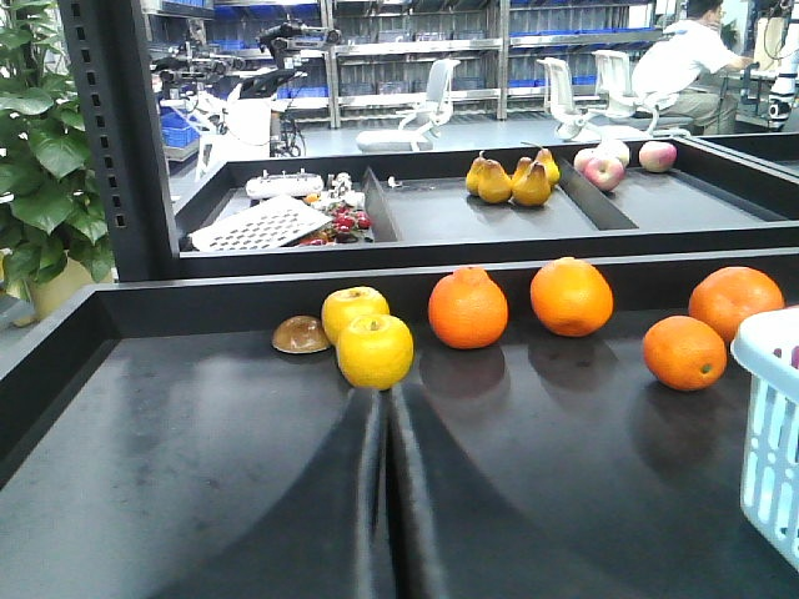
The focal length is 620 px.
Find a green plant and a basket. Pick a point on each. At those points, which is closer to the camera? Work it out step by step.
Green plant: pixel (51, 202), depth ≈ 191.0 cm
Basket: pixel (767, 340), depth ≈ 42.4 cm
Compare the depths: 42.4 < 191.0
Answer: basket
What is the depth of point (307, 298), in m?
0.795
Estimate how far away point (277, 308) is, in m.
0.798
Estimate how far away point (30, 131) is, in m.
1.876
